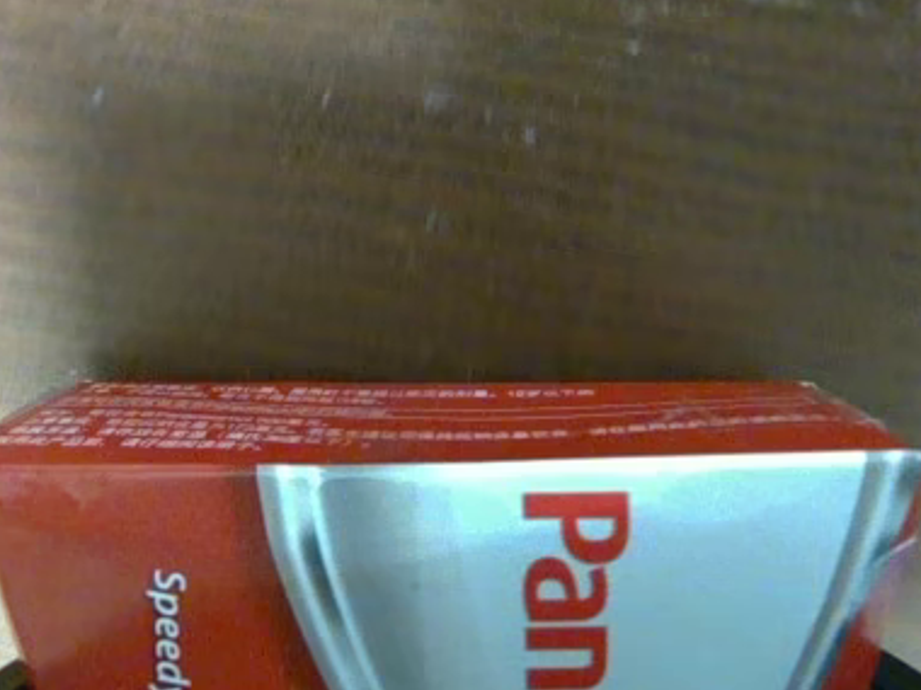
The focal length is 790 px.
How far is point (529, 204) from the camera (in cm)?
9.5
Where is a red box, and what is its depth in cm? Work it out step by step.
Location: (427, 596)
Edges: (6, 596), (888, 596)
Span in pixels = 888 - 6 = 882 px
True span ~ 7.6 cm
Distance = focal length * true span / span in pixels = 790 * 7.6 / 882 = 6.8 cm
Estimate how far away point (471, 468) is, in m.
0.064
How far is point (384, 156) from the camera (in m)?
0.095
